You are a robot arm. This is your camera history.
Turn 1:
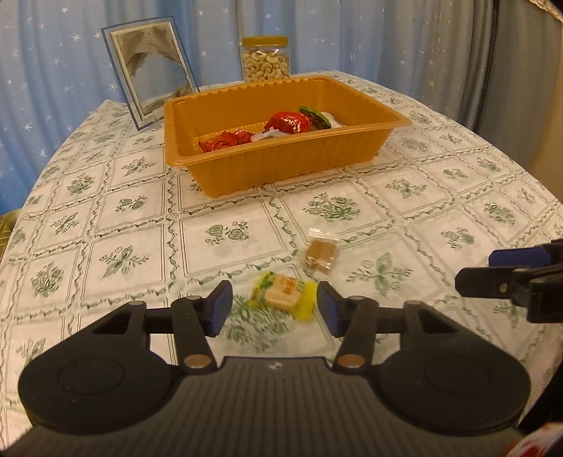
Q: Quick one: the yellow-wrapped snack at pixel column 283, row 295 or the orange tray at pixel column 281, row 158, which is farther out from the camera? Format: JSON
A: {"value": "orange tray"}
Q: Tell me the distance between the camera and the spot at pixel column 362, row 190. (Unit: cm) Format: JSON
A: {"value_cm": 27.1}
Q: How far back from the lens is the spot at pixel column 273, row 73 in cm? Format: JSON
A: {"value_cm": 45.9}
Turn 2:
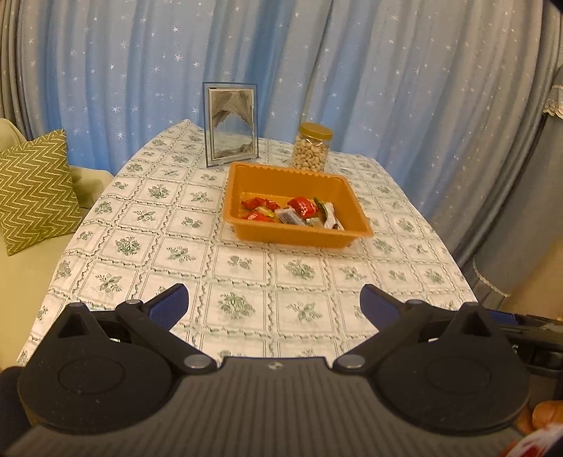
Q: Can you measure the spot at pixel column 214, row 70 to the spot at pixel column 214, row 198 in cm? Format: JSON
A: {"value_cm": 55.8}
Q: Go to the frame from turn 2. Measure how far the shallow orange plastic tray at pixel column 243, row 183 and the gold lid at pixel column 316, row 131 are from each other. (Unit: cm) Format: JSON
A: {"value_cm": 24.5}
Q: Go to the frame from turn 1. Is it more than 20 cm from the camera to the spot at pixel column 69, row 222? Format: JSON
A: {"value": true}
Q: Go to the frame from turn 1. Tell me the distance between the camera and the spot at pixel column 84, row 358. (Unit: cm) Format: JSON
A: {"value_cm": 5.0}
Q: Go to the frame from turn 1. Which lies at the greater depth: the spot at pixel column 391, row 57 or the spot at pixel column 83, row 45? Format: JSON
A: {"value": "spot at pixel column 391, row 57"}
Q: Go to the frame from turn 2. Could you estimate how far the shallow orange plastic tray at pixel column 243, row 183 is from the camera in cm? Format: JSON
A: {"value_cm": 59.2}
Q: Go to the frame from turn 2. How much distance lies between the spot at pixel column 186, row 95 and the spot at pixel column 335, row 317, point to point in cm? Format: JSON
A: {"value_cm": 88.9}
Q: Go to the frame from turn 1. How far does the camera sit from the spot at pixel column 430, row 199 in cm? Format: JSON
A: {"value_cm": 25.7}
